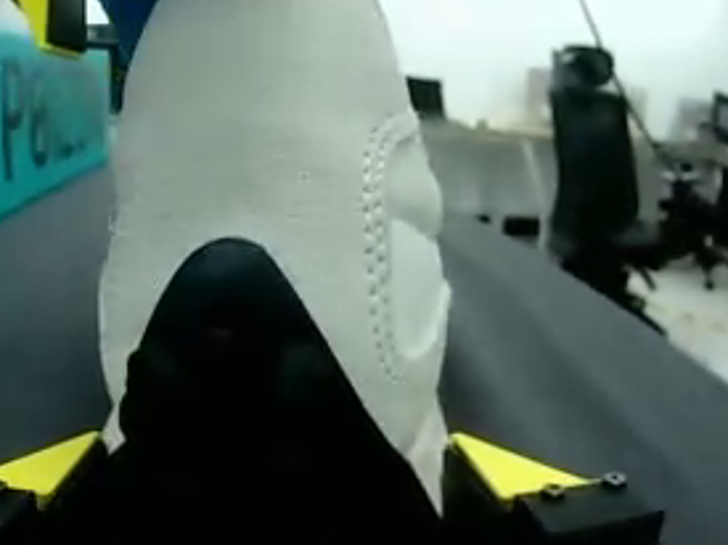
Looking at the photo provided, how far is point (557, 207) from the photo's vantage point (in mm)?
2069

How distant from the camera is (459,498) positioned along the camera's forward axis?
10.0 cm

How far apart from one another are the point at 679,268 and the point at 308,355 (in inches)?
146.74

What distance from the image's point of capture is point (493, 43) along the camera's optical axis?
3.19m

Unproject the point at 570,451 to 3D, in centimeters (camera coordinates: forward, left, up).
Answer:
(16.0, -6.5, -5.5)

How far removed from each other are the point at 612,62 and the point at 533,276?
1.83 meters

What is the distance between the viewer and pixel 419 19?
3064mm

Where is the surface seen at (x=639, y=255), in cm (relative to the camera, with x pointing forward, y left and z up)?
(196.1, -106.0, 5.5)

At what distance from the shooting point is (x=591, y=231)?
1.95 metres

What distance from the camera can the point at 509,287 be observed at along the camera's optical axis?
0.31 metres

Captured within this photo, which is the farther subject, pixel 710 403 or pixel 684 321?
pixel 684 321

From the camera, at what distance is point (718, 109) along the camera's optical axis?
11.851 ft

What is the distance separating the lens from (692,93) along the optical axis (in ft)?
11.90

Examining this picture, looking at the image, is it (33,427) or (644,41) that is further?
(644,41)

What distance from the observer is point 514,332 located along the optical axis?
0.25 meters

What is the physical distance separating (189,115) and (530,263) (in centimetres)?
30.5

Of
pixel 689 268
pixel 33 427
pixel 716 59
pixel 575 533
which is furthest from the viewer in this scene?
pixel 716 59

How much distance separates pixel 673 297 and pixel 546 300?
2.87 meters

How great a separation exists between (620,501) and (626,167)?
2.06 meters

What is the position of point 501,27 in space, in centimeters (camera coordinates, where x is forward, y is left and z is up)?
(317.8, -89.7, 149.5)

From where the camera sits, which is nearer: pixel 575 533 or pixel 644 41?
pixel 575 533

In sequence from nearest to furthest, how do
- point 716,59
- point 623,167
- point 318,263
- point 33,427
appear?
point 318,263
point 33,427
point 623,167
point 716,59

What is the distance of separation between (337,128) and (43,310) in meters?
0.20
